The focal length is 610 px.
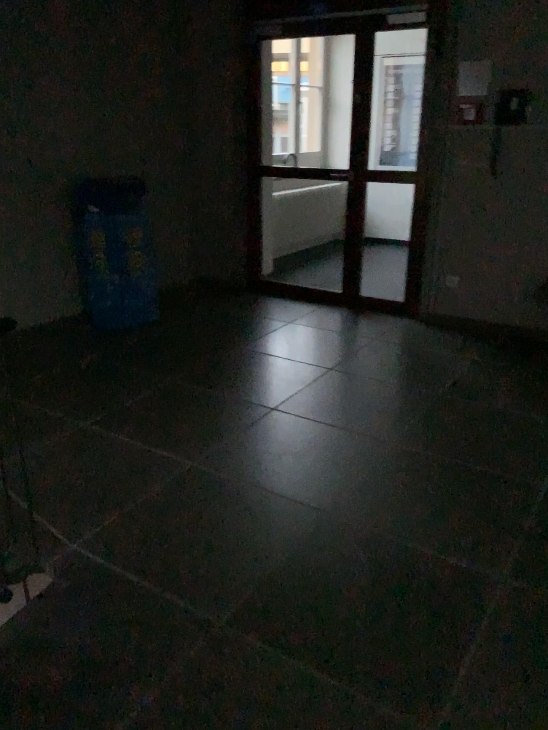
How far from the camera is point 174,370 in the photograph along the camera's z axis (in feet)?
12.4

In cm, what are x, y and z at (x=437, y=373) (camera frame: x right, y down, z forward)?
(100, 10, 374)

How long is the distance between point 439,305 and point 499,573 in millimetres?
2902

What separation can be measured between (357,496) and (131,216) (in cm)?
266

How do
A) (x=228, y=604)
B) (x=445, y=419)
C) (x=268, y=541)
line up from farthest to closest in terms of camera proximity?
(x=445, y=419)
(x=268, y=541)
(x=228, y=604)

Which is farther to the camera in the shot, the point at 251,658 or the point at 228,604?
the point at 228,604

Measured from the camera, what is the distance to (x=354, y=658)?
1754 millimetres

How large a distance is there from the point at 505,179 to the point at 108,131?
9.45 feet

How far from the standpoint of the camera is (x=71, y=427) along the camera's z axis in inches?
121

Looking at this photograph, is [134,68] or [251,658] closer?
[251,658]

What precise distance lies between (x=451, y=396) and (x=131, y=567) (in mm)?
2044

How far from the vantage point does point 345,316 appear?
480 cm

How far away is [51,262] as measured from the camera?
4410 mm

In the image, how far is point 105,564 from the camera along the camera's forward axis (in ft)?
6.93

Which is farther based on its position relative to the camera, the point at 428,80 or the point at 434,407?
the point at 428,80

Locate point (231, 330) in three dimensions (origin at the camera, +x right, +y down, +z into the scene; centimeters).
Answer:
(-31, -19, 450)

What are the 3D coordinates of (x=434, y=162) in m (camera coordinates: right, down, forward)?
(1.17, -1.41, 4.43)

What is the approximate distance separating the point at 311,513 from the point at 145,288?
259cm

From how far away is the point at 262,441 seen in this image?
2.95m

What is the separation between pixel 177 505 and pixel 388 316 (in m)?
2.80

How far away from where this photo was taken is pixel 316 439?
2967 millimetres

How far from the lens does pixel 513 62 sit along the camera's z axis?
12.8 feet

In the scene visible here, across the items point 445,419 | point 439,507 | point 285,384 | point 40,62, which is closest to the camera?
point 439,507
